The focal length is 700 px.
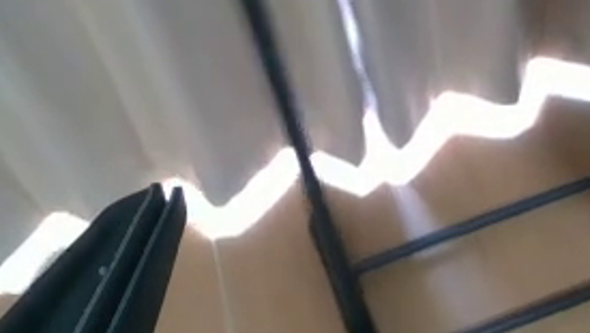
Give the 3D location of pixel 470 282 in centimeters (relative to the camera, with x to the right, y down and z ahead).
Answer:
(22.8, 15.1, 87.7)

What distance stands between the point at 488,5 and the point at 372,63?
0.549 feet

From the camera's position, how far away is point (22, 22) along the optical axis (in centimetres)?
82.8

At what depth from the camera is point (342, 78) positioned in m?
0.940

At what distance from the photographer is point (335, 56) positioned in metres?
0.916

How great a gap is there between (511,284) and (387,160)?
0.908 ft

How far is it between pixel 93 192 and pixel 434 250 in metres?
0.493

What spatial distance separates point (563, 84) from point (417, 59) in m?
0.254

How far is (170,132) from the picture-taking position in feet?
3.176

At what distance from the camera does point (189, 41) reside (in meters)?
0.868

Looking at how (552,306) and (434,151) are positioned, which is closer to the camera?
(552,306)

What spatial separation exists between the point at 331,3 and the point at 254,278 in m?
0.378

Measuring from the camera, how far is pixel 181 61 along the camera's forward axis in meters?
0.879

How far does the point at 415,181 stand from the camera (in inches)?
39.31

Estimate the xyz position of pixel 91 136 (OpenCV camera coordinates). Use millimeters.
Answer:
(-266, -37, 962)

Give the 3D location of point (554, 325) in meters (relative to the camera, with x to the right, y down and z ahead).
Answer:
(0.316, 0.194, 0.805)

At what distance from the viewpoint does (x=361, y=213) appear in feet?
3.240

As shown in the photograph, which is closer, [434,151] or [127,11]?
[127,11]

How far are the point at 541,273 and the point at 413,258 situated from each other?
0.560 feet

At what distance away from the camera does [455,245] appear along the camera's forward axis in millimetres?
915
